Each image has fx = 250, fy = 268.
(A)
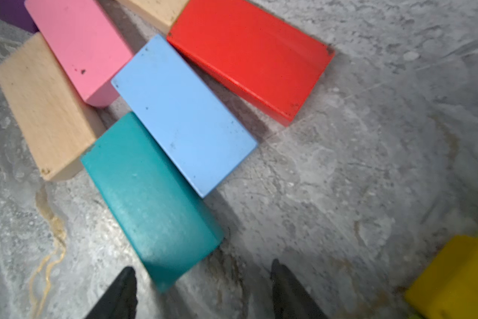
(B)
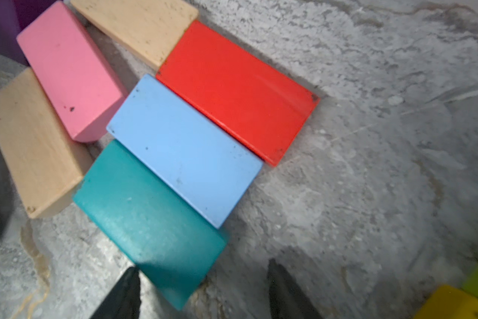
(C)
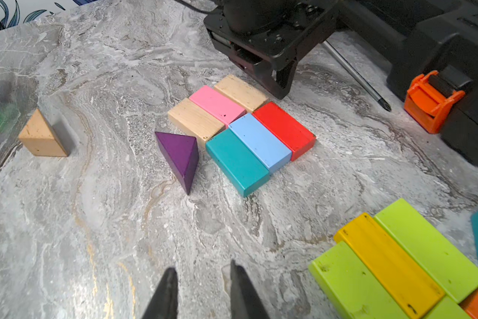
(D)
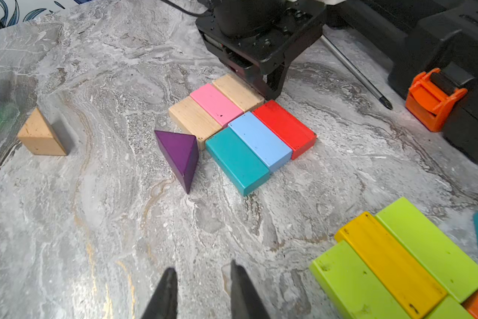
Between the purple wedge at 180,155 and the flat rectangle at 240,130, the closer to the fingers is the purple wedge.
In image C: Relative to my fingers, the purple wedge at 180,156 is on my left.
